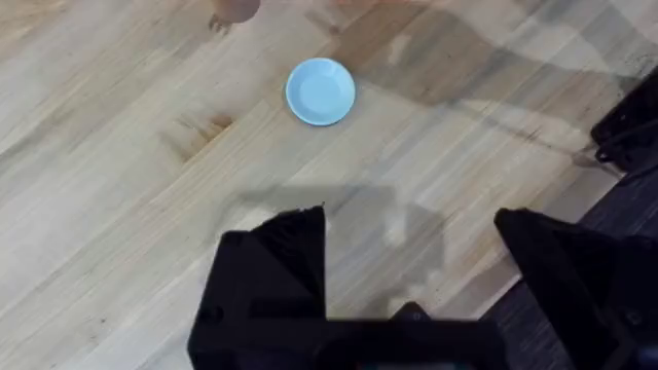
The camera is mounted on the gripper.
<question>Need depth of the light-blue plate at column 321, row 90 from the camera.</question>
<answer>From the look of it, the light-blue plate at column 321, row 90 is 435 millimeters from the camera.</answer>
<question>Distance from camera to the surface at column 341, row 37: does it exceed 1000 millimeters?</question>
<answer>no</answer>
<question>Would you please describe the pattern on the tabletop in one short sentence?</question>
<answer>The tabletop has a pale wood grain running diagonally, with a few darker knots.</answer>
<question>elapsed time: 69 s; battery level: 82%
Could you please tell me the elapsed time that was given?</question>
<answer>It is 69 seconds.</answer>
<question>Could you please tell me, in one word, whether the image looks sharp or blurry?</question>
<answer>Blurry</answer>
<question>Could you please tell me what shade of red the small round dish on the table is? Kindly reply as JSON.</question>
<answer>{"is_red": false, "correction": "The small round dish is light blue, not red."}</answer>
